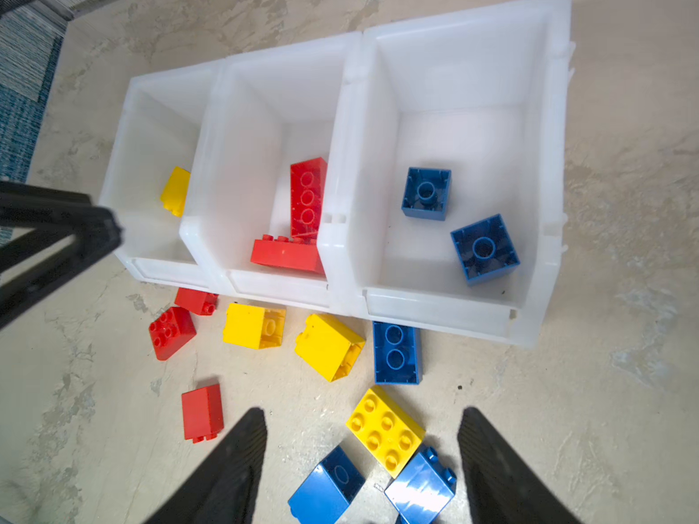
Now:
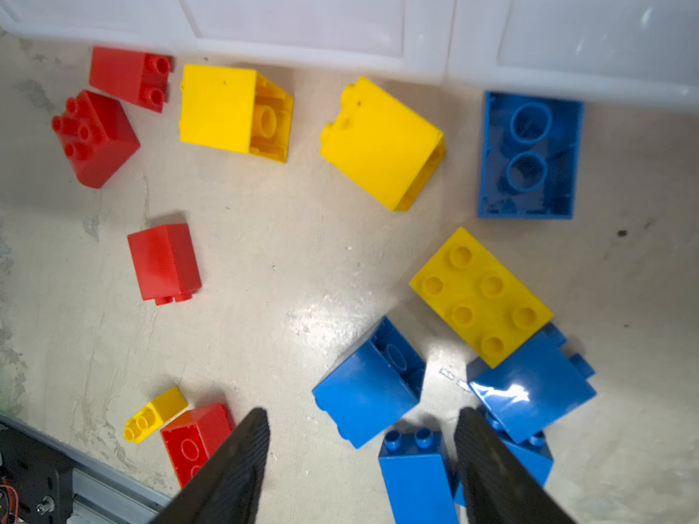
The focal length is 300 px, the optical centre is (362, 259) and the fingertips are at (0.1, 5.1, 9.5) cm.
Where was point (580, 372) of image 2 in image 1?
[444, 480]
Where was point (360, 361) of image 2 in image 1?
[315, 478]
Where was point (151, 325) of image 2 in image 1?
[185, 459]
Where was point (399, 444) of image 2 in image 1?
out of view
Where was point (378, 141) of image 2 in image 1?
[321, 346]
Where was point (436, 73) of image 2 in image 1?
[346, 314]
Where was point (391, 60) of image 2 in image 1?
[326, 308]
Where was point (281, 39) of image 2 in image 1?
[277, 297]
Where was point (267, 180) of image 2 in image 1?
[269, 356]
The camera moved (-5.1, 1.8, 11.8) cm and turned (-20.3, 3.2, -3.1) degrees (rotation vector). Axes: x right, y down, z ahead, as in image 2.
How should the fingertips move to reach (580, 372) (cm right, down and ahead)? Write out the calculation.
In image 1: (444, 480)
Lens distortion: small
With the camera's turn undone = (444, 480) rotated by (20.3, -3.2, 3.1) degrees = (407, 347)
Disparity in x = 407 - 580 = -173 px
Pixels from centre = 407 - 362 = 45 px
Depth = (focal length · move right - pixels from centre · move ahead) / disparity = (300 · (-5.1) - 45 · 11.8) / (-173) = (-1530 - 531) / (-173) = -2061 / (-173) = 11.9 cm
Right of the camera ≈ 8.7 cm
Down from the camera ≈ 4.2 cm
Offset = (right, down, depth) - fingertips = (8.7, 4.2, 11.9) - (0.1, 5.1, 9.5) = (8.6, -0.9, 2.4) cm
Between the fingers? no
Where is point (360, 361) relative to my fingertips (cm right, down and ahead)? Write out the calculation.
In image 1: (315, 478)
Lens distortion: small
With the camera's turn undone = (315, 478) rotated by (20.3, -3.2, 3.1) degrees = (299, 343)
Disparity in x = 299 - 360 = -61 px
Pixels from centre = 299 - 362 = -63 px
Depth = (focal length · move right - pixels from centre · move ahead) / disparity = (300 · (-5.1) - (-63) · 11.8) / (-61) = (-1530 - (-743.4)) / (-61) = -786.6 / (-61) = 12.9 cm
Right of the camera ≈ -0.1 cm
Down from the camera ≈ 4.1 cm
Offset = (right, down, depth) - fingertips = (-0.1, 4.1, 12.9) - (0.1, 5.1, 9.5) = (-0.2, -1.0, 3.4) cm
Between the fingers? no
